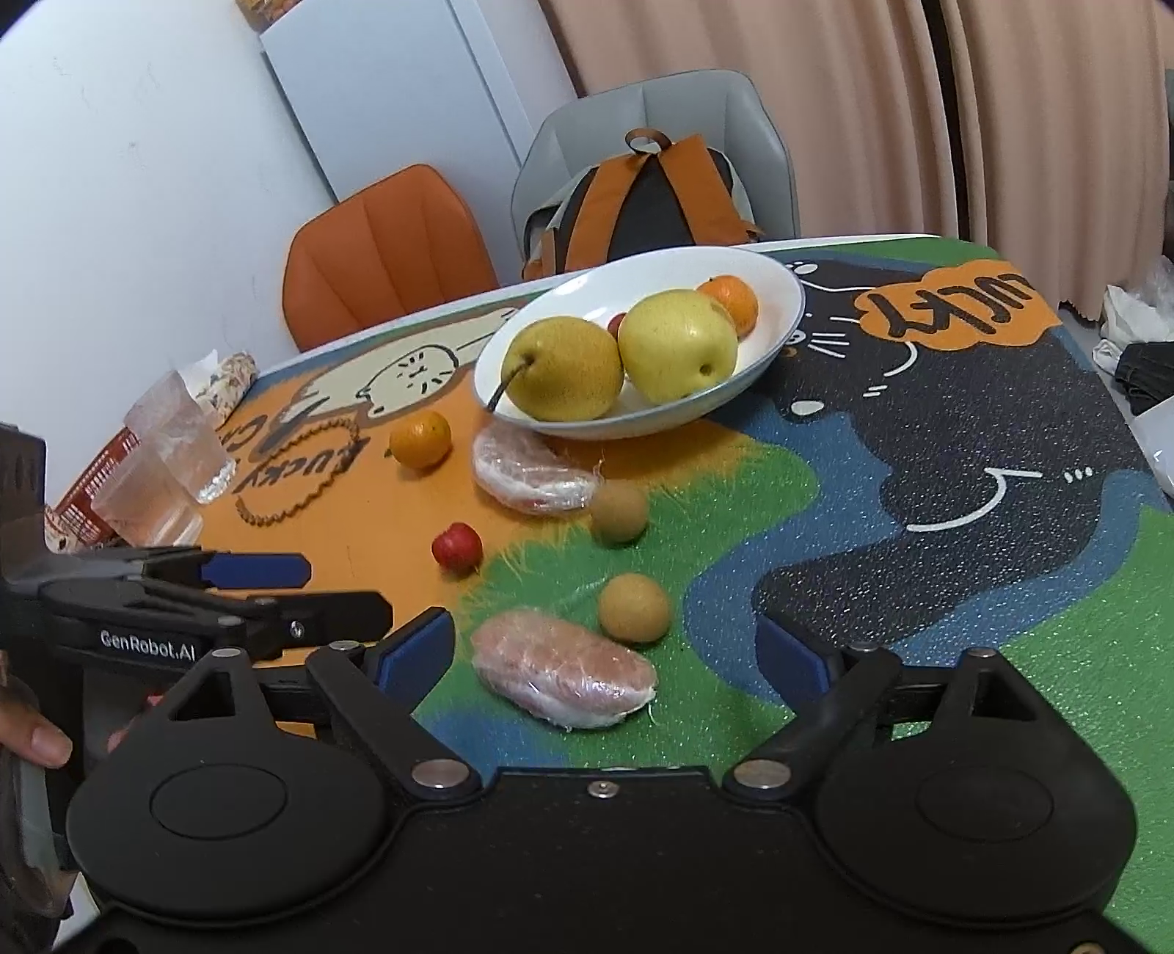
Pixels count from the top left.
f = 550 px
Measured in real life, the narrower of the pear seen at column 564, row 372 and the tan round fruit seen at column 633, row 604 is the tan round fruit.
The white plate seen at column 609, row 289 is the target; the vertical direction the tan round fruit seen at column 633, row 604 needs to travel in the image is up.
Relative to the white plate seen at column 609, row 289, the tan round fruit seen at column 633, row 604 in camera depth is closer.
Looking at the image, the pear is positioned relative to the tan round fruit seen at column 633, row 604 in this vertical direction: up.
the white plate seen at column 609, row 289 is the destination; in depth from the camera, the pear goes farther
